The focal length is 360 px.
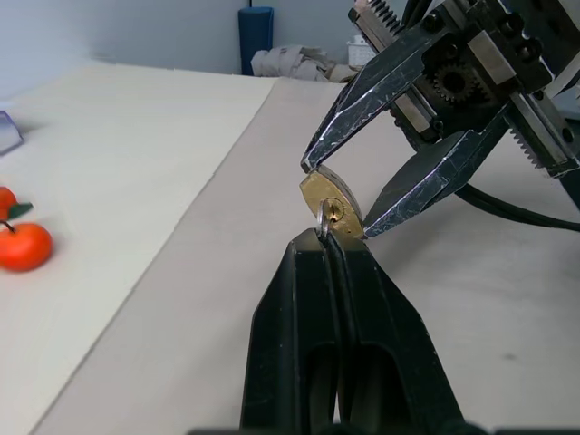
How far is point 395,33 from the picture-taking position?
133 millimetres

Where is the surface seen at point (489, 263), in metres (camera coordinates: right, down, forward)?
(0.163, 0.036, 0.290)

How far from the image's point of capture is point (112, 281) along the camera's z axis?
27.3 centimetres

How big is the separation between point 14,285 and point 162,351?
137mm

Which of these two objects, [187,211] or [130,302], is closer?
[130,302]

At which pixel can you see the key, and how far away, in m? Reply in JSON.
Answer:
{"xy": [325, 221], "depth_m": 0.101}

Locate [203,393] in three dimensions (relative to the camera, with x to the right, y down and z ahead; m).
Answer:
(-0.051, 0.103, 0.210)

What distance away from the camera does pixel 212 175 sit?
0.393 metres

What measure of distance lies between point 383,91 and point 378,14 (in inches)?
1.48

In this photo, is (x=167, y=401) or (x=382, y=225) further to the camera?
(x=167, y=401)

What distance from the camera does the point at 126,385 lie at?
21.2 cm

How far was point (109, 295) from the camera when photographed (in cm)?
26.2

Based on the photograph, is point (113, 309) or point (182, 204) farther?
point (182, 204)

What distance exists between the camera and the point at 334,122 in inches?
4.29

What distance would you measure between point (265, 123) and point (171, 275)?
0.946ft

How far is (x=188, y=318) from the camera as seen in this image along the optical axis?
250 mm

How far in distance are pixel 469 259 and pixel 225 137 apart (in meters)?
0.321

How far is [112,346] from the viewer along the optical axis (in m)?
0.232
